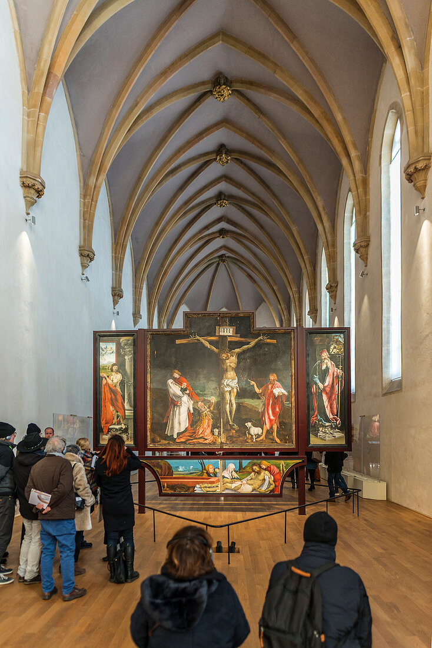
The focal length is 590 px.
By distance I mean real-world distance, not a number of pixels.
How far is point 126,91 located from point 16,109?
164 inches

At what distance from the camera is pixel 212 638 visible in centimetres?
240

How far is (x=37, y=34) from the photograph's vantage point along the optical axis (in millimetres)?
10828

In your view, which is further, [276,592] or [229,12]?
[229,12]

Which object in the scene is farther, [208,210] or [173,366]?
[208,210]

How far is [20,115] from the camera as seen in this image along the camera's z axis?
11.0 m

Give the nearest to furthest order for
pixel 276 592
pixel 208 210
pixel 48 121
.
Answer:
pixel 276 592
pixel 48 121
pixel 208 210

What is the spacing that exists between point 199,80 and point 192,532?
54.1 ft

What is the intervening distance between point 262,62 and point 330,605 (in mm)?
15073

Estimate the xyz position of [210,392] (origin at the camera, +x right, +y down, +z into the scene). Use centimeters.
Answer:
(-11, 132, 1130)

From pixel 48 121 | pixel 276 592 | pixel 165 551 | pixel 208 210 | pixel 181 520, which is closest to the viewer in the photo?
pixel 276 592

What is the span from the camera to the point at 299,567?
8.79ft

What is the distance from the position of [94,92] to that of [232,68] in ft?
14.5

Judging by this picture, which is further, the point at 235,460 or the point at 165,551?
the point at 235,460

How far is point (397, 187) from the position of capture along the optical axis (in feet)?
42.5

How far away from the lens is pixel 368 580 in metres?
6.02

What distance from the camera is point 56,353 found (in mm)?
13000

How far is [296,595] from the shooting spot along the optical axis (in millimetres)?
2578

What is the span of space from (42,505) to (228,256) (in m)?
28.5

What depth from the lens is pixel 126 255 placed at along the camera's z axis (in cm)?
2259

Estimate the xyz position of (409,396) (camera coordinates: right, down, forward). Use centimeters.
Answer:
(360, 135, 1098)

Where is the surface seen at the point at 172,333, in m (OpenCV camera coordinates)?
(-0.84, 0.18, 11.40)

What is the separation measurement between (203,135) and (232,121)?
1056 mm
